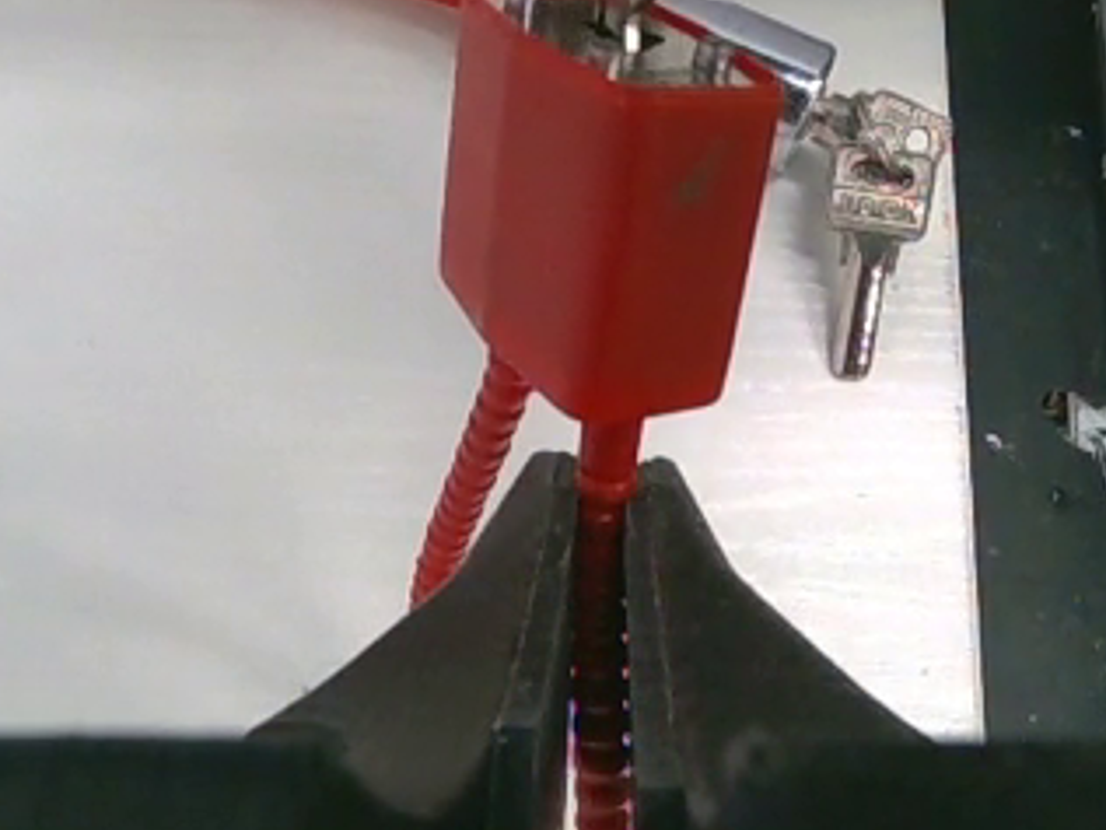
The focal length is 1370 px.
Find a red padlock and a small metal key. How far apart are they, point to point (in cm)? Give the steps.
Red padlock: pixel (610, 145), depth ≈ 10.6 cm
Small metal key: pixel (883, 138), depth ≈ 23.7 cm
Gap in the image plane ≈ 4.9 cm
Depth gap = 23.7 - 10.6 = 13.1 cm
Straight-line distance = √(gap in the image plane² + depth gap²) = √(4.9² + 13.1²) = 14.0 cm
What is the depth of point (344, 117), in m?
0.25
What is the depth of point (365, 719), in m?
0.08
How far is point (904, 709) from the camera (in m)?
0.22
